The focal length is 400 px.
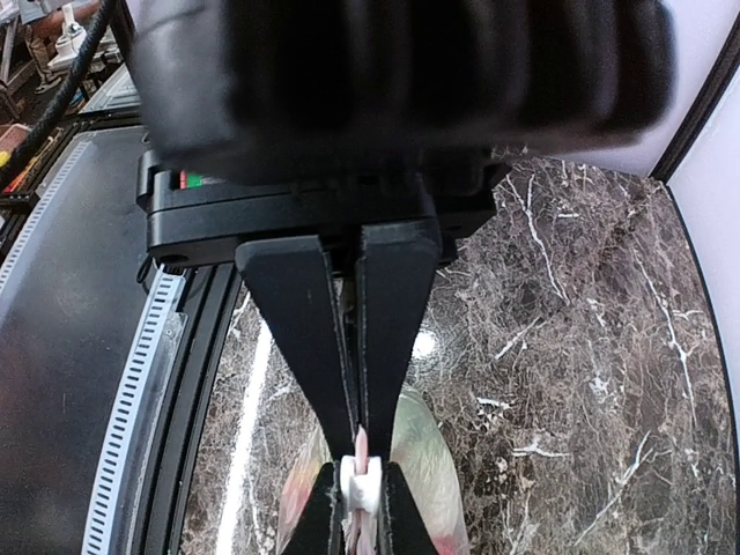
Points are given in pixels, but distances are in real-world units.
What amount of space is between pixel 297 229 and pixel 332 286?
0.015 m

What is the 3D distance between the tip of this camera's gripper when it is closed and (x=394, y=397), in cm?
2.4

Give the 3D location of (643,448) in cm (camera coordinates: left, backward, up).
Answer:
(-34.5, -36.5, -20.6)

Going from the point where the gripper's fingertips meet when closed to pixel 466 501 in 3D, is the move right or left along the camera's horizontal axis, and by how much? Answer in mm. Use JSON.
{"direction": "right", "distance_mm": 110}

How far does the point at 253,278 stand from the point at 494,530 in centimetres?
39.7

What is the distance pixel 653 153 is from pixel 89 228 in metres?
1.036

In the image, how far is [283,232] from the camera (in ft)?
0.289

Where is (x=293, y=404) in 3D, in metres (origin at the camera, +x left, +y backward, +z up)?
(0.072, -0.415, -0.138)

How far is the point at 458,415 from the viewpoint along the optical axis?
40.4cm

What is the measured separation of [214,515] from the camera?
0.349 m

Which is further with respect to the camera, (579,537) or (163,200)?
(579,537)

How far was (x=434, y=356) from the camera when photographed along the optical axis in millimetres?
440

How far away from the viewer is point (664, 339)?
1.424 ft

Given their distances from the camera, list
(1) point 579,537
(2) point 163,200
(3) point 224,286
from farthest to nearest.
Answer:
(3) point 224,286, (1) point 579,537, (2) point 163,200

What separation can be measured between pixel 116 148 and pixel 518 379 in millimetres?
793

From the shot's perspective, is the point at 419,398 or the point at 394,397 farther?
the point at 419,398

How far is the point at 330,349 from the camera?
0.300 ft

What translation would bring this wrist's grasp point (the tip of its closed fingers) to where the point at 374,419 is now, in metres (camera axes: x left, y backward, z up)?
(-0.003, -0.002, 0.016)

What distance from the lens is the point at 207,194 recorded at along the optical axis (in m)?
0.087

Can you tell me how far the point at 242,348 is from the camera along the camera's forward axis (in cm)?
44.8

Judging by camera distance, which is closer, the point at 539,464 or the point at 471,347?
the point at 539,464

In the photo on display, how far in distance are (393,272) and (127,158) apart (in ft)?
2.403

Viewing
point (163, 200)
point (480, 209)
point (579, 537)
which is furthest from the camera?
point (579, 537)

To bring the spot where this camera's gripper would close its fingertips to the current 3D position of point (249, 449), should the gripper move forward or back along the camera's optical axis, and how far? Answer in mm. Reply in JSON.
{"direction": "forward", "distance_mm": 294}

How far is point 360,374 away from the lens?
0.096m

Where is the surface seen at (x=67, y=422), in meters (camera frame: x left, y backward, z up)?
(0.373, -0.389, -0.185)

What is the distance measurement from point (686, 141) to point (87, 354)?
1.040m
